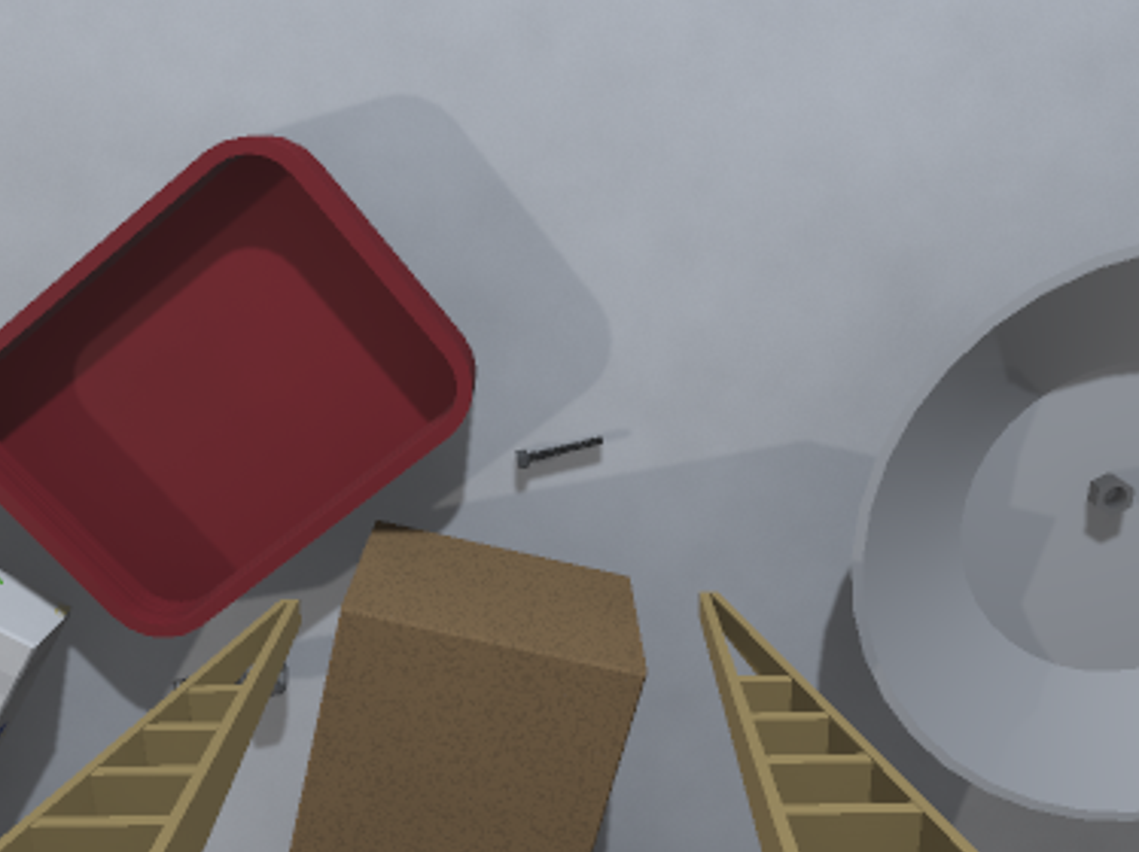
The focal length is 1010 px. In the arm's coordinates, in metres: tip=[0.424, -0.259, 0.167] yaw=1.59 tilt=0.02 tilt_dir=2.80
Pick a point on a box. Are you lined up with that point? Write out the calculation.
Box: pixel (458, 774)
Where the gripper would land: (516, 413)
Offset right in the image ≈ -0.015 m
Offset up in the image ≈ -0.075 m
Image right, in the arm's axes = (cos(yaw), sin(yaw)) = (cos(1.59), sin(1.59)) = (-0.019, 1.000)
Image up, in the arm's axes = (-sin(yaw), cos(yaw)) = (-1.000, -0.019)
Move = offset right × image right + offset up × image up = -0.015 × (-0.019, 1.000) + (-0.075) × (-1.000, -0.019) = (0.075, -0.014) m
New position = tip + move = (0.424, -0.259) + (0.075, -0.014) = (0.499, -0.273) m
Length of the move = √(0.075² + (-0.014)²) = 0.076 m
Lined up (within 0.02 m)? 0.076 ≥ 0.02, so no
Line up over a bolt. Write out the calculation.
Bolt: pixel (552, 451)
Where the gripper would land: (516, 413)
Offset right in the image ≈ 0.009 m
Offset up in the image ≈ -0.010 m
Image right, in the arm's axes = (cos(yaw), sin(yaw)) = (cos(1.59), sin(1.59)) = (-0.019, 1.000)
Image up, in the arm's axes = (-sin(yaw), cos(yaw)) = (-1.000, -0.019)
Move = offset right × image right + offset up × image up = 0.009 × (-0.019, 1.000) + (-0.010) × (-1.000, -0.019) = (0.010, 0.009) m
New position = tip + move = (0.424, -0.259) + (0.010, 0.009) = (0.434, -0.250) m
Length of the move = √(0.010² + 0.009²) = 0.013 m
Lined up already (within 0.02 m)? 0.013 < 0.02, so yes
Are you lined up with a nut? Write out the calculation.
Nut: pixel (1116, 500)
Where the gripper would land: (516, 413)
Offset right in the image ≈ 0.164 m
Offset up in the image ≈ -0.026 m
Image right, in the arm's axes = (cos(yaw), sin(yaw)) = (cos(1.59), sin(1.59)) = (-0.019, 1.000)
Image up, in the arm's axes = (-sin(yaw), cos(yaw)) = (-1.000, -0.019)
Move = offset right × image right + offset up × image up = 0.164 × (-0.019, 1.000) + (-0.026) × (-1.000, -0.019) = (0.023, 0.164) m
New position = tip + move = (0.424, -0.259) + (0.023, 0.164) = (0.447, -0.095) m
Length of the move = √(0.023² + 0.164²) = 0.166 m
Lined up (within 0.02 m)? 0.166 ≥ 0.02, so no
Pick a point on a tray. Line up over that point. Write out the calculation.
Tray: pixel (208, 387)
Where the gripper would land: (516, 413)
Offset right in the image ≈ -0.083 m
Offset up in the image ≈ 0.010 m
Image right, in the arm's axes = (cos(yaw), sin(yaw)) = (cos(1.59), sin(1.59)) = (-0.019, 1.000)
Image up, in the arm's axes = (-sin(yaw), cos(yaw)) = (-1.000, -0.019)
Move = offset right × image right + offset up × image up = -0.083 × (-0.019, 1.000) + 0.010 × (-1.000, -0.019) = (-0.008, -0.083) m
New position = tip + move = (0.424, -0.259) + (-0.008, -0.083) = (0.416, -0.342) m
Length of the move = √((-0.008)² + (-0.083)²) = 0.083 m
Lined up already (within 0.02 m)? 0.083 ≥ 0.02, so no
